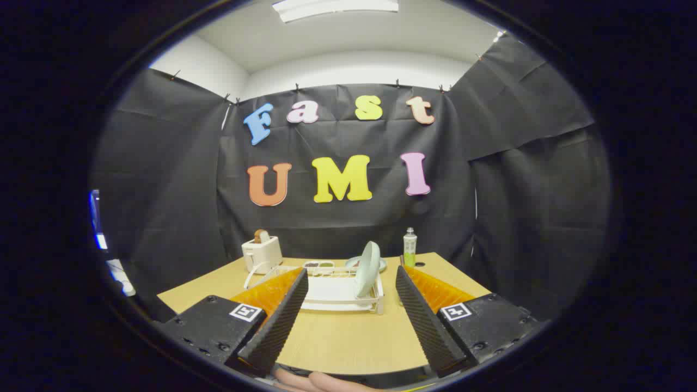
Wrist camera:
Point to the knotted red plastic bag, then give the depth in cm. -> Not visible
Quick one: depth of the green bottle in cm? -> 72.8
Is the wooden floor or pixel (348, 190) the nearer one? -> No wooden floor visible
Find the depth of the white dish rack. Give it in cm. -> 52.5
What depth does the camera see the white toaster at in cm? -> 64.2
